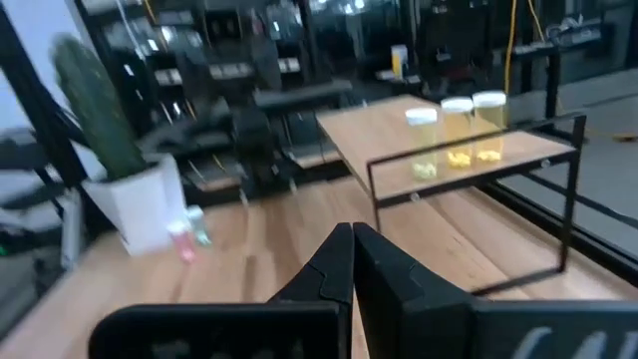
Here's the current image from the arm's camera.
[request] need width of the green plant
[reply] The true width of the green plant is 65 millimetres.
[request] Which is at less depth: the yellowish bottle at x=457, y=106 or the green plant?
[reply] Depth-wise, of the yellowish bottle at x=457, y=106 and the green plant, the nearer is the yellowish bottle.
